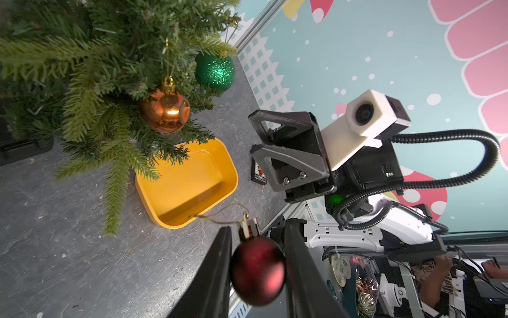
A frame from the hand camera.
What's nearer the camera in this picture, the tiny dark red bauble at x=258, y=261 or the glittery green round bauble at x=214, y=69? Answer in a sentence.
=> For the tiny dark red bauble at x=258, y=261 versus the glittery green round bauble at x=214, y=69, closer to the camera is the tiny dark red bauble.
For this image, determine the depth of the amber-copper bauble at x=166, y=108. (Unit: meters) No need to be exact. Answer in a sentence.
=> From where the picture was taken, the amber-copper bauble at x=166, y=108 is about 0.17 m away.
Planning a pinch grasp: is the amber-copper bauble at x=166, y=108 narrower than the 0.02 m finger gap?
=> No
